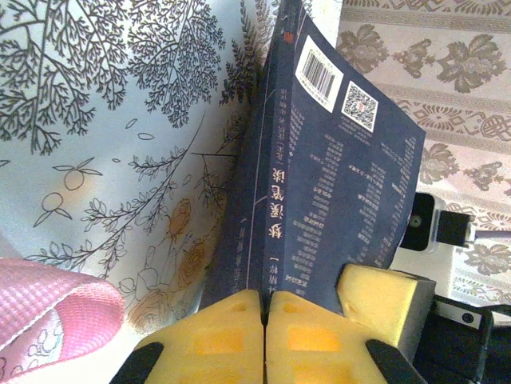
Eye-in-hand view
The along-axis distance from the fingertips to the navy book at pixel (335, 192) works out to eight centimetres.
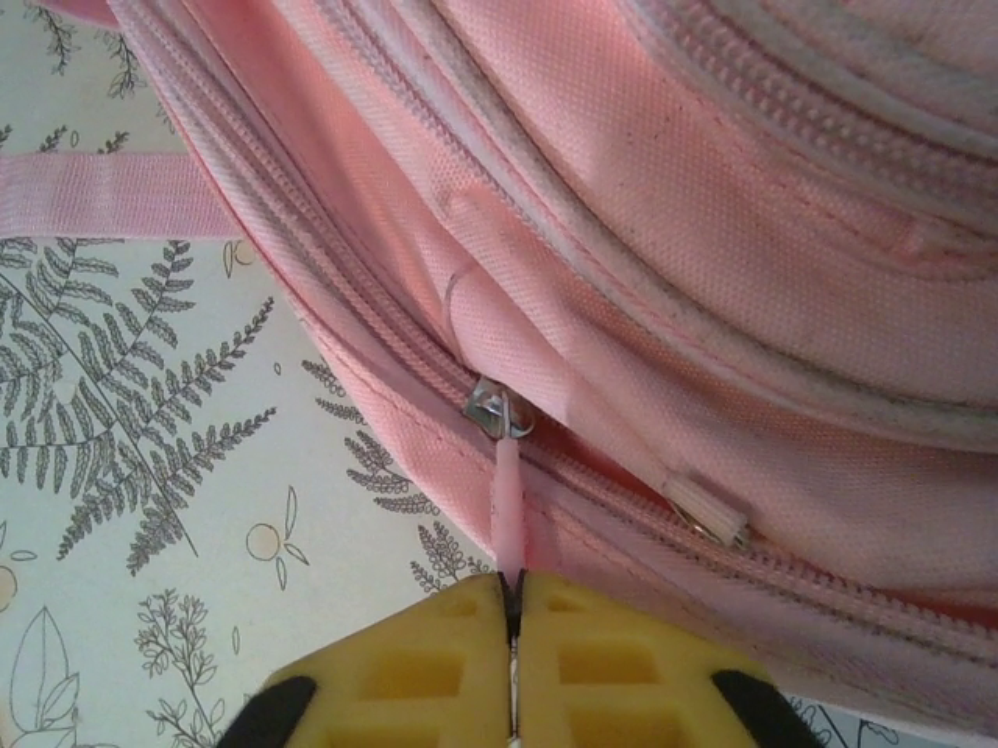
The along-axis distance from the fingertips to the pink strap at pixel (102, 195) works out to ten centimetres.
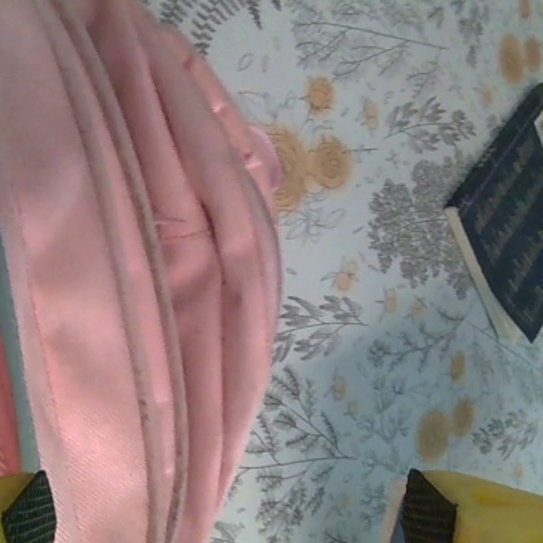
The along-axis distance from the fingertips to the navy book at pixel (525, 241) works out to thirty-five centimetres.
